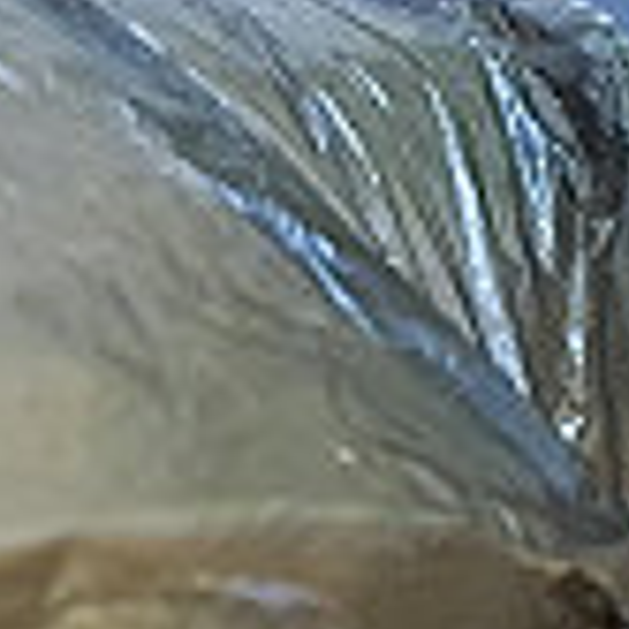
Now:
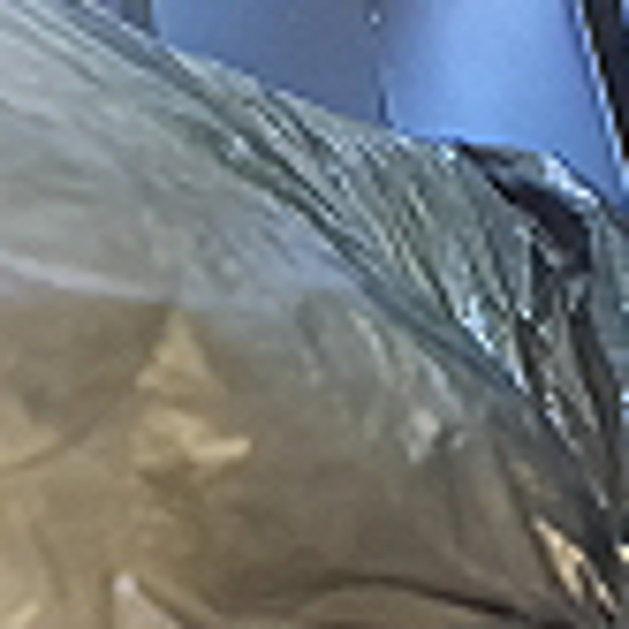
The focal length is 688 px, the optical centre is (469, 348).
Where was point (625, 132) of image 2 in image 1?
out of view
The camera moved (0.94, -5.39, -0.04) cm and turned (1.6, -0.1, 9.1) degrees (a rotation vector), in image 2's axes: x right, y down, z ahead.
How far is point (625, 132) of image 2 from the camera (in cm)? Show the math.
In image 1: out of view, so can't triangulate
Depth ≈ 52.7 cm
